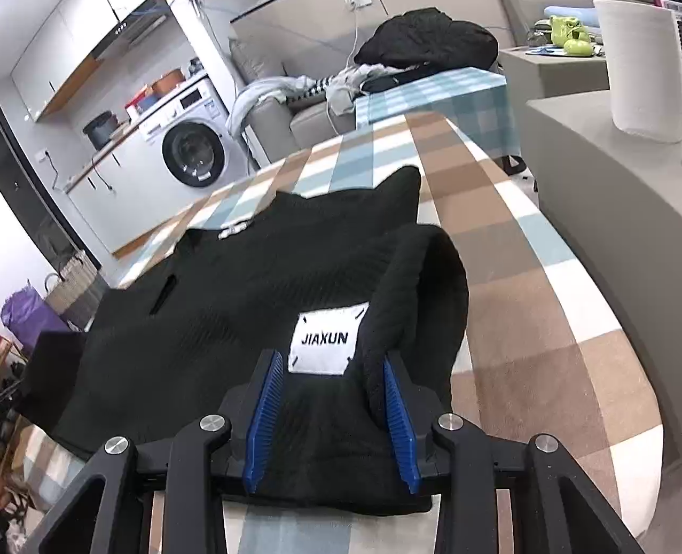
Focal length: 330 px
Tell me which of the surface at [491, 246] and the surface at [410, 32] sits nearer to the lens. surface at [491, 246]
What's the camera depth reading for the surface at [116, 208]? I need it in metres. 2.5
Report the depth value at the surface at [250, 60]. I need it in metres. 1.9
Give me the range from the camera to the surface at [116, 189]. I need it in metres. 2.4
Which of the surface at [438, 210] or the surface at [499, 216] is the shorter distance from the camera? surface at [499, 216]
